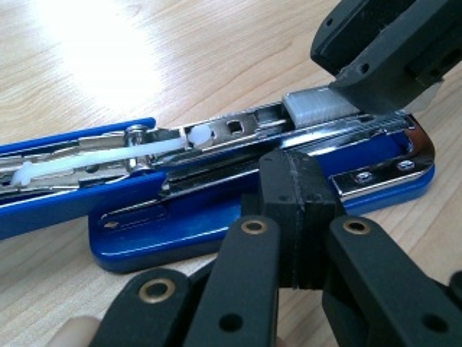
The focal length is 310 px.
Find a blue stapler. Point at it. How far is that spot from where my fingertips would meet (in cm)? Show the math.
Where the fingertips would meet: pixel (282, 179), depth ~ 11.2 cm
Blue stapler: pixel (158, 182), depth ~ 9.3 cm
Ahead = object depth - fingertip depth = 9.3 - 11.2 = -1.9 cm
Right of the fingertips ~ -3.8 cm
Down from the fingertips ~ 0.1 cm
Total distance = sqrt(ahead**2 + right**2 + down**2) = sqrt((-1.9)**2 + (-3.8)**2 + 0.1**2) = 4.2 cm
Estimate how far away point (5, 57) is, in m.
0.17
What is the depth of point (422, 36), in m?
0.08
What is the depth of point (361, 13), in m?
0.10
